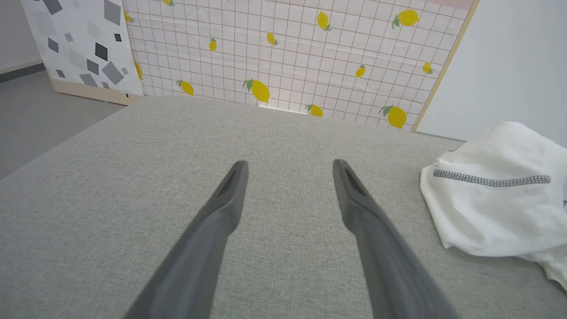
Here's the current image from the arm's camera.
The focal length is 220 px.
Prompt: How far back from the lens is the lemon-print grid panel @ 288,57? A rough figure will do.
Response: Roughly 83 cm.

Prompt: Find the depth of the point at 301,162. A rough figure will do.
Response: 28 cm or so.

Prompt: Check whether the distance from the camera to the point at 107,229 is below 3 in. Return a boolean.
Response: false

